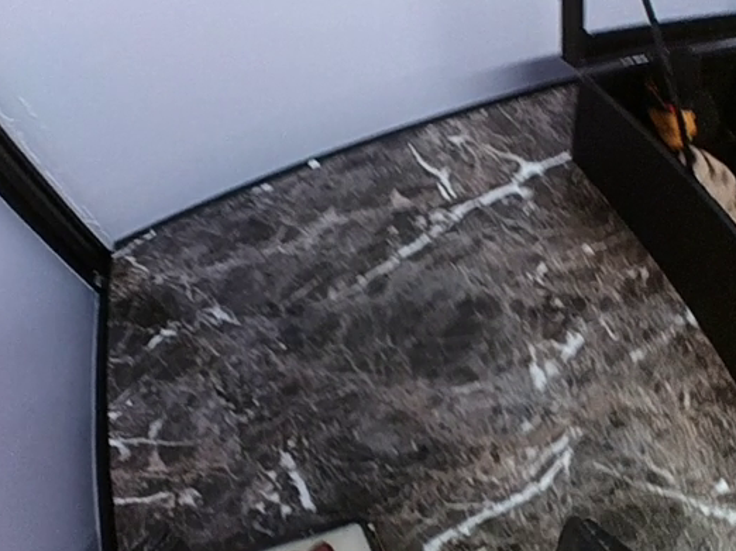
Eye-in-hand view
Comparing the point at (x=92, y=510) and the point at (x=110, y=285), the more distant object is the point at (x=110, y=285).
The actual distance between the point at (x=100, y=292) and the point at (x=489, y=446) is close to 39.3 cm.
The distance from the camera to the point at (x=489, y=446) is 24.3 cm.
Out of the point at (x=588, y=495) and the point at (x=100, y=292), closest to the camera is the point at (x=588, y=495).
The distance from the camera to the point at (x=649, y=279) is 27.8 cm.
Along the camera's viewing axis, the point at (x=687, y=119) is 25.7 cm out.
As the crow flies, the point at (x=649, y=279) to the point at (x=110, y=285) is 41.9 cm.
Measured point to point, the point at (x=687, y=119) and the point at (x=92, y=510) are 50.5 cm apart.
